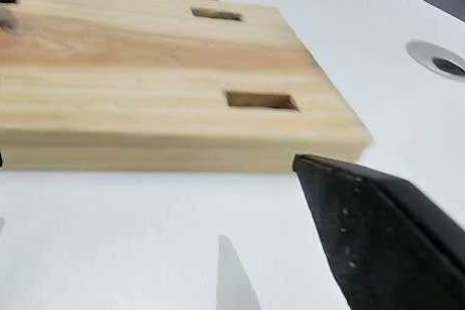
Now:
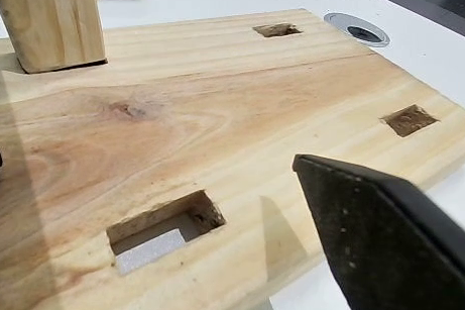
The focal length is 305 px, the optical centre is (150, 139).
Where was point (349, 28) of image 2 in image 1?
[434, 59]
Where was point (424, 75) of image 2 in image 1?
out of view
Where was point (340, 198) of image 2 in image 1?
on the gripper
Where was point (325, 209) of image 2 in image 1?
on the gripper
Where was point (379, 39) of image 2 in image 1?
out of view
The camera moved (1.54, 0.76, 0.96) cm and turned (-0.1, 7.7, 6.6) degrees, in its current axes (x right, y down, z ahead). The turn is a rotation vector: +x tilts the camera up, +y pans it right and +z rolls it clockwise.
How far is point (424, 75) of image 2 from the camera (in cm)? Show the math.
Same point in image 1: out of view, so can't triangulate
Depth by eye ≈ 24.5 cm
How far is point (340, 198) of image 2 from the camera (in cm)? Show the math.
Same point in image 1: it moves with the camera, so can't triangulate
Depth by eye ≈ 7.4 cm
